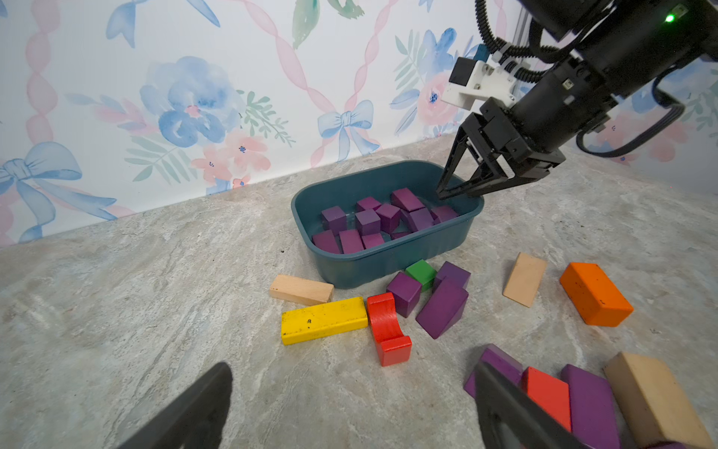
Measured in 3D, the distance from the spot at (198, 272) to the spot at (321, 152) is 36.2 cm.
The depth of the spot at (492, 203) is 42.9 cm.
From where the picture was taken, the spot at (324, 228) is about 38.8 cm away.
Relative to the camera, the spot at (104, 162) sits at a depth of 43.4 cm.
